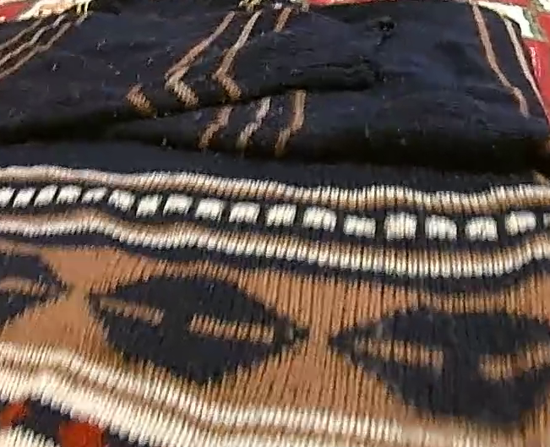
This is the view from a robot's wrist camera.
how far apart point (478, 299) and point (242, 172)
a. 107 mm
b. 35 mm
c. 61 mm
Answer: a
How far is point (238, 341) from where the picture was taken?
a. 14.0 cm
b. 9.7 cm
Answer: a
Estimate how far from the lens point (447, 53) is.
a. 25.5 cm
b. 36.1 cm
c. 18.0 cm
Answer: a
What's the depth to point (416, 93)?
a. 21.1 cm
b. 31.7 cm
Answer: a
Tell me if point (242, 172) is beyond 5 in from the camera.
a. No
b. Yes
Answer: b
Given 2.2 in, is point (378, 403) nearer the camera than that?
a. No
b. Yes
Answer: a
